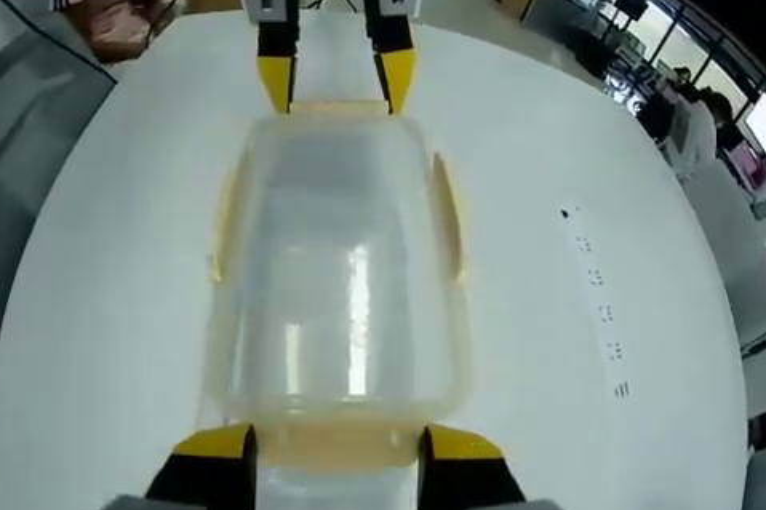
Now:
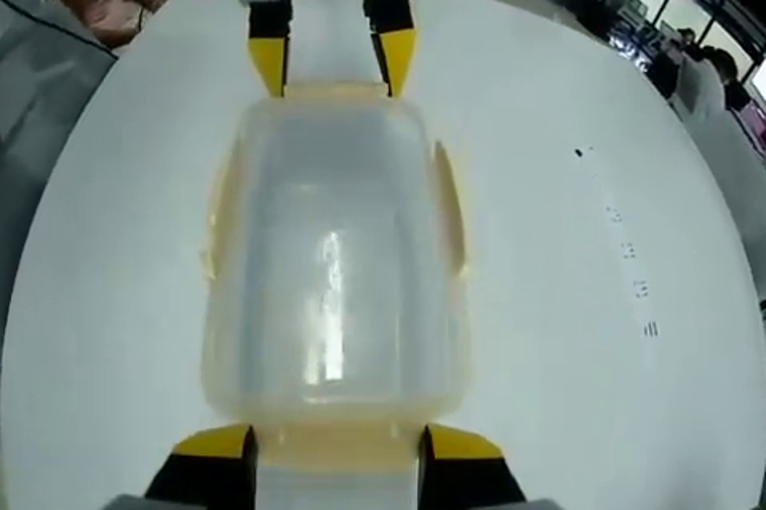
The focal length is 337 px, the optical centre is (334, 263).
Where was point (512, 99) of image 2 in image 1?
[504, 158]
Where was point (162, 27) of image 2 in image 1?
[167, 47]
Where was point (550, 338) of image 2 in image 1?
[521, 403]
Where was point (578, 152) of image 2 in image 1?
[564, 212]
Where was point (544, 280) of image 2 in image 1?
[519, 347]
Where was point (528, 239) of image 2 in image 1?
[507, 306]
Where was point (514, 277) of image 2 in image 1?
[489, 345]
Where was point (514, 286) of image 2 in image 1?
[489, 354]
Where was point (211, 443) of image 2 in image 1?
on the gripper
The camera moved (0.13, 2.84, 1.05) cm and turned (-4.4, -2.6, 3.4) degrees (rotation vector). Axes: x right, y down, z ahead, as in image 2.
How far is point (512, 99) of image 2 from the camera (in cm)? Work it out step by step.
Same point in image 1: (504, 158)
Lens distortion: too large to triangulate
Depth ~ 32.7 cm
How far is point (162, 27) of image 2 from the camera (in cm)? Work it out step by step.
Same point in image 1: (167, 47)
Lens distortion: too large to triangulate
Depth ~ 38.4 cm
